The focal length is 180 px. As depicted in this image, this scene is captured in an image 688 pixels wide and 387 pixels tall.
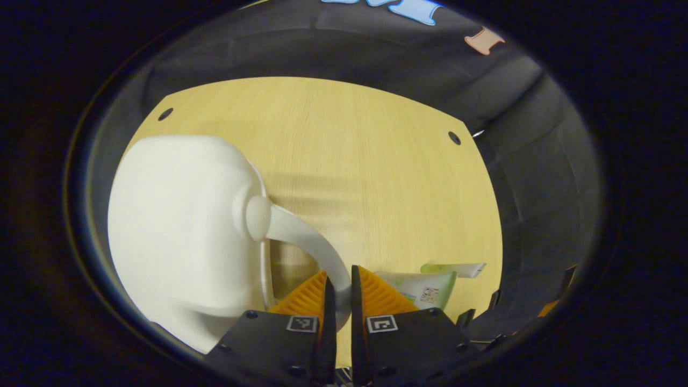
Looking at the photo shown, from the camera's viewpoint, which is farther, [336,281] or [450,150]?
[450,150]

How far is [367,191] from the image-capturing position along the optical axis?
11.17 inches

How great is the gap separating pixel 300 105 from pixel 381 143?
0.651 feet

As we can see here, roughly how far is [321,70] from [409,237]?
69.7cm

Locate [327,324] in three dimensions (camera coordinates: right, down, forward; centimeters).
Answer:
(-0.8, 7.1, 6.3)

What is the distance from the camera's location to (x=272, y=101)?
0.986 feet

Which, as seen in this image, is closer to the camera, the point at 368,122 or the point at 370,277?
the point at 370,277

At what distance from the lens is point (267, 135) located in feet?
0.89

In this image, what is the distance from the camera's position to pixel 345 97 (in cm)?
35.4

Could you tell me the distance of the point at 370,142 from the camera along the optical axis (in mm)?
321

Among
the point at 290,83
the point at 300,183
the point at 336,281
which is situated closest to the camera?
the point at 336,281

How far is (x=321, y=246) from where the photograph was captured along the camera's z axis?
0.362 feet

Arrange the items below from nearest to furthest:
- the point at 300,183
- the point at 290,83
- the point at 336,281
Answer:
the point at 336,281 → the point at 300,183 → the point at 290,83

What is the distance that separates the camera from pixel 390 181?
0.993 ft

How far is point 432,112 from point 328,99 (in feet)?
1.14

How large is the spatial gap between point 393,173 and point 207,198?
297 millimetres

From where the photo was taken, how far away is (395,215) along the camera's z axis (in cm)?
28.3

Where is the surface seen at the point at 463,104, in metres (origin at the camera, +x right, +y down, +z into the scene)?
(0.566, -0.509, 0.538)

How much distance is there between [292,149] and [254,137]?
0.265 ft

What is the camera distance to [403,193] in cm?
30.1

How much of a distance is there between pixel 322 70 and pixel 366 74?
17.4 cm

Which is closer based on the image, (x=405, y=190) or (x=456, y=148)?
(x=405, y=190)

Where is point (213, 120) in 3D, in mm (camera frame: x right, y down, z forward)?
(-282, -193, 253)
